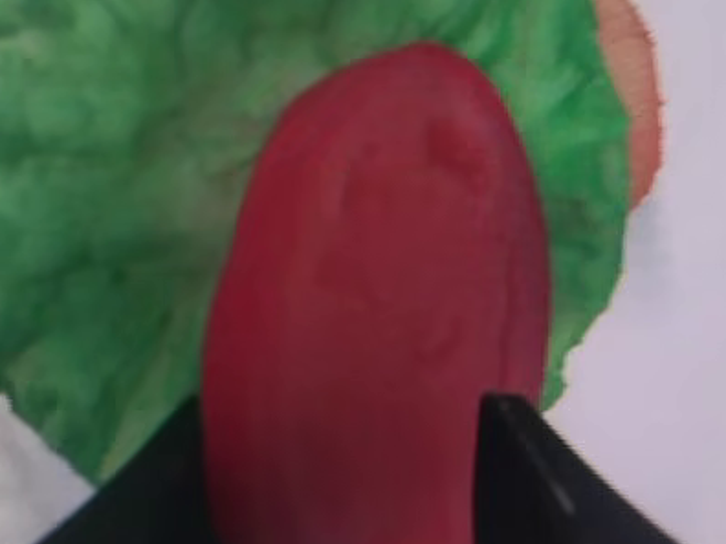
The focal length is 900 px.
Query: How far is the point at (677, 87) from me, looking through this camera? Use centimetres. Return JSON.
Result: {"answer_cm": 18.0}
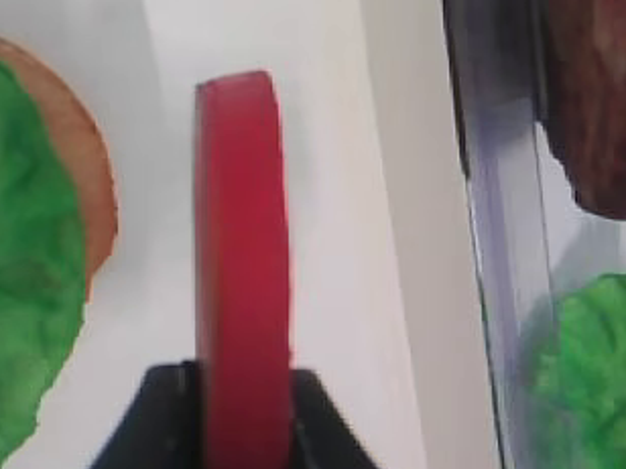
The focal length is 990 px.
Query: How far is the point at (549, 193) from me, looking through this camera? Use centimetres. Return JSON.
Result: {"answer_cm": 30.1}
